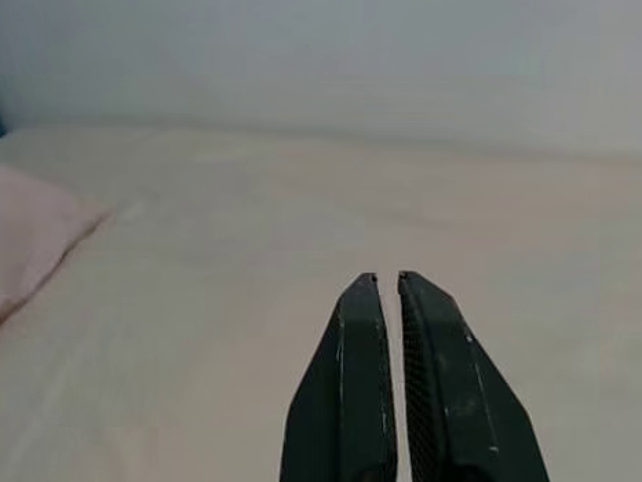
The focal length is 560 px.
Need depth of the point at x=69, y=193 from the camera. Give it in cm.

72.1 cm

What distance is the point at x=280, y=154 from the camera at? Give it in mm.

847 mm

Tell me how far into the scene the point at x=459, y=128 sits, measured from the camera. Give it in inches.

33.8 in

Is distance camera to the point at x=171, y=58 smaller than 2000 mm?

yep

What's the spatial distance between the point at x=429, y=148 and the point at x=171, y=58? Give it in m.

0.424 m

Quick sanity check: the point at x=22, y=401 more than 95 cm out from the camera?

nope

